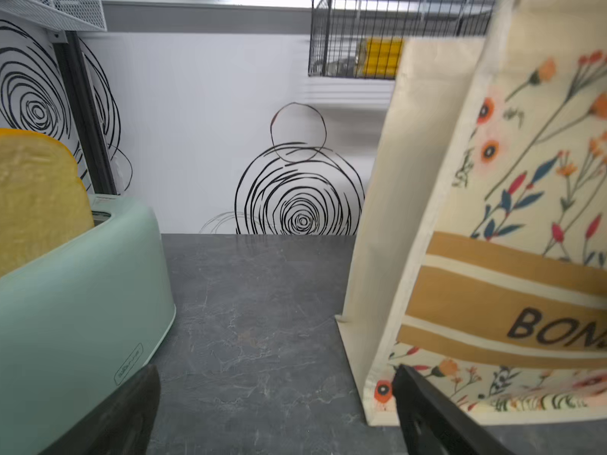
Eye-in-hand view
What's the distance to the point at [98, 394] from the camera position, in cm?
20.2 centimetres

closer to camera: the point at [92, 144] or the point at [183, 317]?
the point at [183, 317]

Which of the point at [555, 317] and the point at [33, 361] is at the front, depth-wise?
the point at [33, 361]

From where this photo was taken, how far away is the point at [485, 315], in cm?
20.5 centimetres

Where along the depth axis is the point at [448, 50], counting from the camera, in cm?
20.7 centimetres

